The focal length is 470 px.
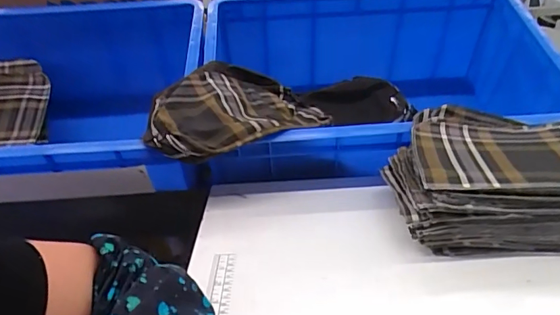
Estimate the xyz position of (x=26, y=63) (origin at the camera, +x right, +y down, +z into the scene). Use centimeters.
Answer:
(-42.8, -15.9, 79.3)

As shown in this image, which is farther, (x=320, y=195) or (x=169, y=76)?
(x=169, y=76)

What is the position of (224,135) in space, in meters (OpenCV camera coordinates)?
(-0.067, -0.026, 0.562)

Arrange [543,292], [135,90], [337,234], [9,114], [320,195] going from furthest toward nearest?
[135,90] → [9,114] → [320,195] → [337,234] → [543,292]

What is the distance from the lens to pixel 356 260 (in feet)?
1.56

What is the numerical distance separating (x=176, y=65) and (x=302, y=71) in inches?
11.44

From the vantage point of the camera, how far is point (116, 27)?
0.79 metres

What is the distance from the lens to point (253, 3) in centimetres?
79.0

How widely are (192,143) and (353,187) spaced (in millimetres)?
216

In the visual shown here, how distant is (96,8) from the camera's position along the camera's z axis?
79.2cm

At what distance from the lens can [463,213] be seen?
447mm

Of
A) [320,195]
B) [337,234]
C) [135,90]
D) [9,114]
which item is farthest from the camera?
[135,90]

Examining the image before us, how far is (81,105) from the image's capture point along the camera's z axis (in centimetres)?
84.6

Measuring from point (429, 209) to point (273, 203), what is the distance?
0.651 ft

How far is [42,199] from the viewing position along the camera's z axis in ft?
2.02

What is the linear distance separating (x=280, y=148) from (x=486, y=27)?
522mm

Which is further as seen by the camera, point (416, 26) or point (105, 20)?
point (416, 26)

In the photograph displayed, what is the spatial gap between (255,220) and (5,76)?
1.760 ft

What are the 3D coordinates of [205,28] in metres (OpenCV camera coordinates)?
(-0.117, -0.203, 0.737)

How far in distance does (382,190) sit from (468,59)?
1.524 feet

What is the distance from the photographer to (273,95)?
2.335 ft

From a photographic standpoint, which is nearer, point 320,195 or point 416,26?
point 320,195

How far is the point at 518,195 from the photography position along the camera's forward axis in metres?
0.45
